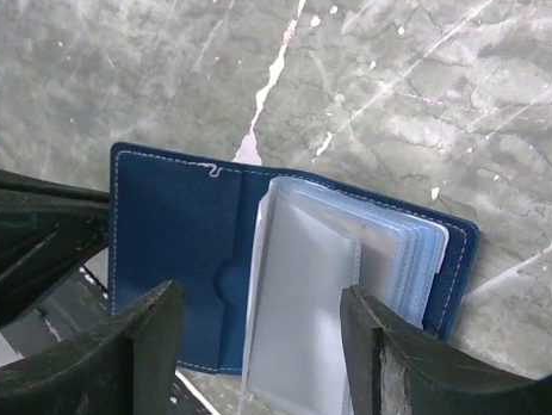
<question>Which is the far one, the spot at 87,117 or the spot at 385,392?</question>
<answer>The spot at 87,117.</answer>
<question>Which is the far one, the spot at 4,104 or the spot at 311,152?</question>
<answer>The spot at 4,104.</answer>
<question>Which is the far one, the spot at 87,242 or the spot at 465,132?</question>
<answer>The spot at 87,242.</answer>
